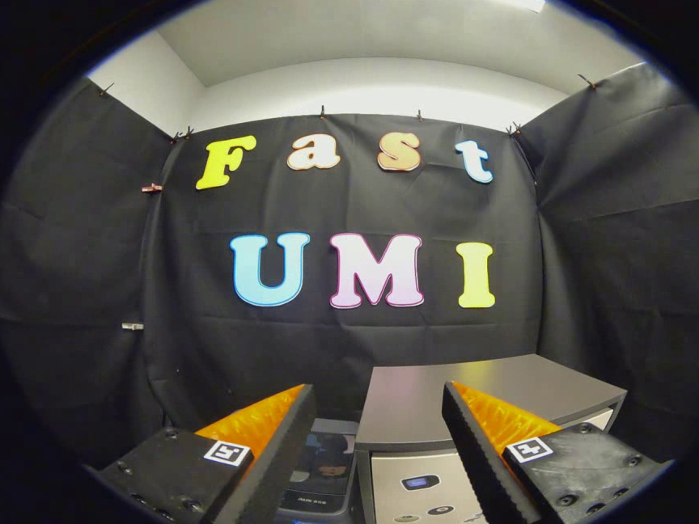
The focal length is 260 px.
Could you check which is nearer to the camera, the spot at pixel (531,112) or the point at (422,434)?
The point at (422,434)
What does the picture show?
A two-jawed gripper points toward a grey cabinet in front of black curtains decorated with colourful letters reading "Fast UMI".
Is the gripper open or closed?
Open
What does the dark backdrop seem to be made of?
Black fabric
